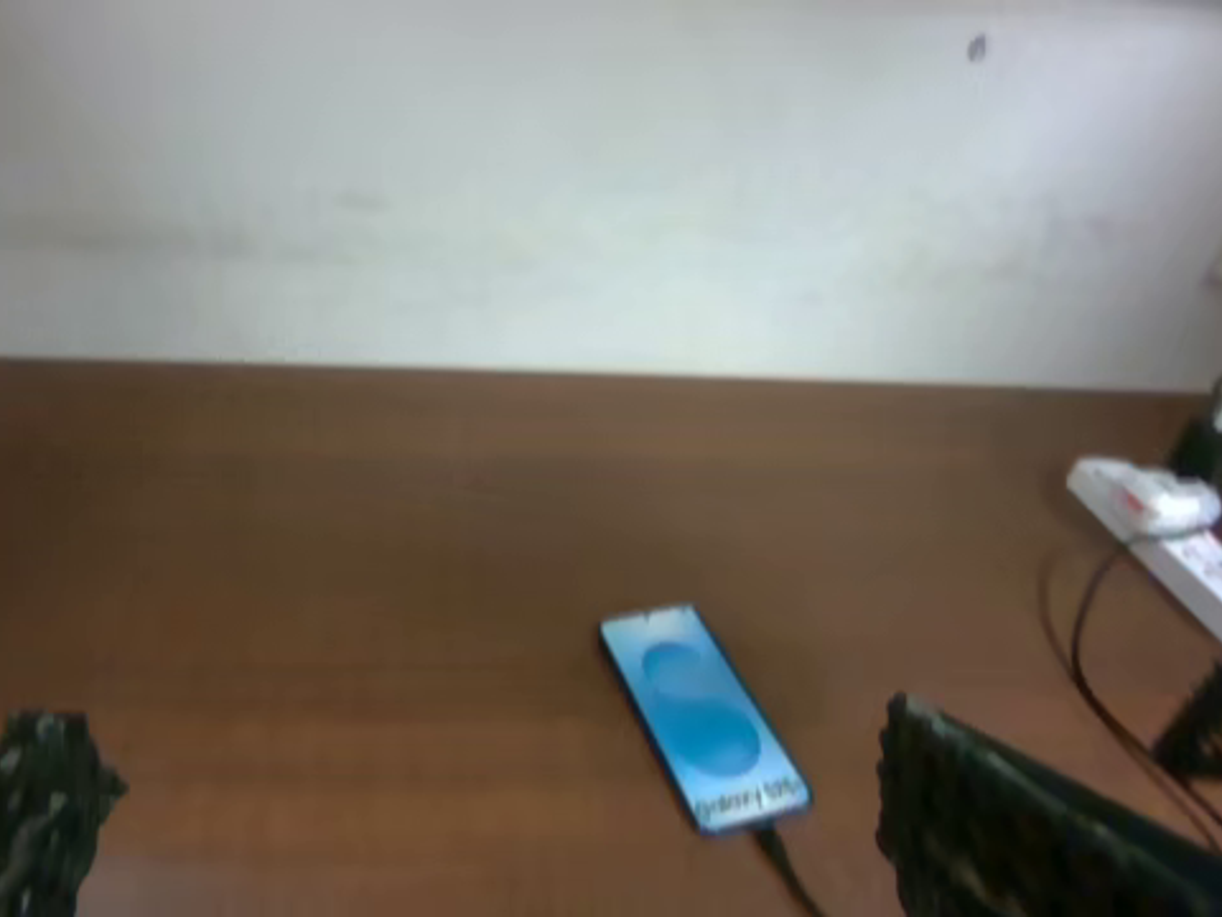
(1) Along its longest axis, how long is the slim rectangular blue-screened phone? Report lengths in centimetres. Round it.
Solution: ~16 cm
